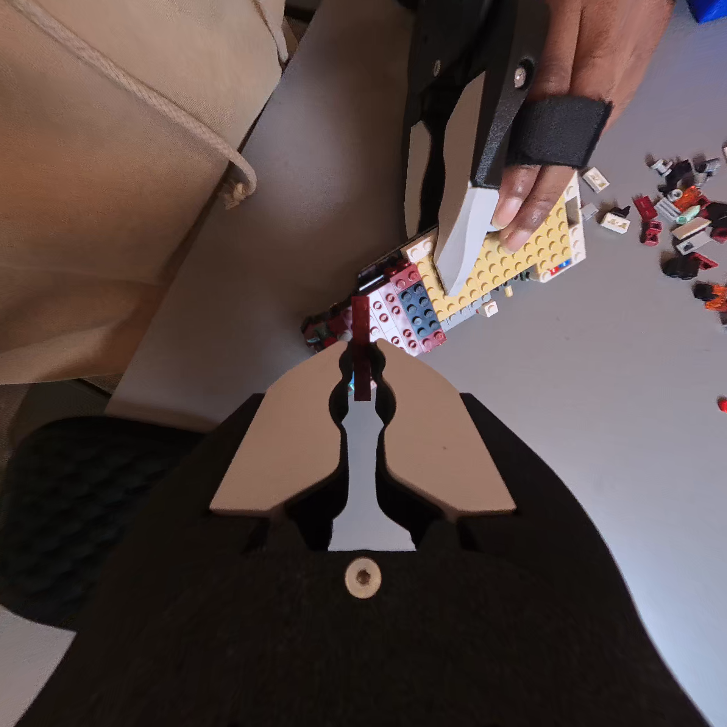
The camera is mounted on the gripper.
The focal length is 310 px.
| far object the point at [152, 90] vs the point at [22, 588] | point at [22, 588] |
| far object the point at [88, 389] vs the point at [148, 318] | point at [88, 389] |
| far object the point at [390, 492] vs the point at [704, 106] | point at [704, 106] |
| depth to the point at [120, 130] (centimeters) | 15 |
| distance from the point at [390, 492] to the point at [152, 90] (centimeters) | 21 |
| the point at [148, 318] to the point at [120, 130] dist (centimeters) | 12 |
